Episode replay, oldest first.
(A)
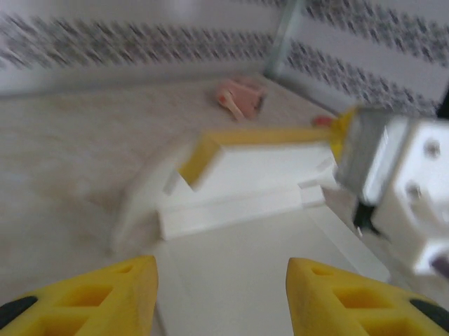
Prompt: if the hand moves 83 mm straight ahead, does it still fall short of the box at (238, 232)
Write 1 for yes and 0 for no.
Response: 1

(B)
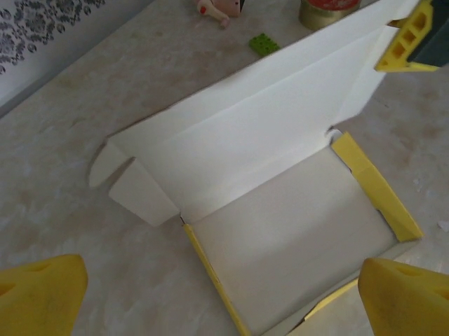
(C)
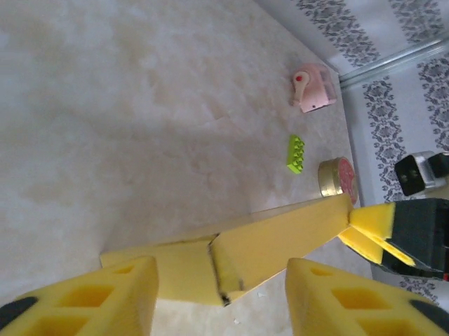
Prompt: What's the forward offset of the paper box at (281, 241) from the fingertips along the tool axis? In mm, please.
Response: Approx. 68 mm

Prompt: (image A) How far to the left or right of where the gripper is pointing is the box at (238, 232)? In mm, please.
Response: 19 mm right

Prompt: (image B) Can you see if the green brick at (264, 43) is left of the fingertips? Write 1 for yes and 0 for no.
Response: 0

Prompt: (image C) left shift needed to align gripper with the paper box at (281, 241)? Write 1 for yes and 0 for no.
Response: 0

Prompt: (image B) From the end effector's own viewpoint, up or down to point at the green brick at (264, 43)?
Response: Up

